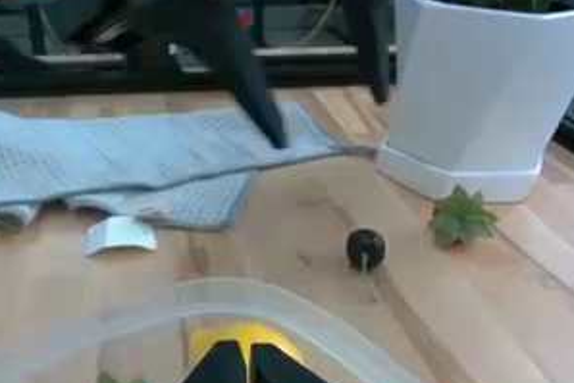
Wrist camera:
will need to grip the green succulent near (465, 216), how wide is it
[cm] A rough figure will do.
Just about 4 cm.
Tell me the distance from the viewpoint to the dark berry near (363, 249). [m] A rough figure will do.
Maybe 0.39 m.
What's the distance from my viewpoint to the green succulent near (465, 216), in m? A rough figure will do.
Close to 0.40 m.
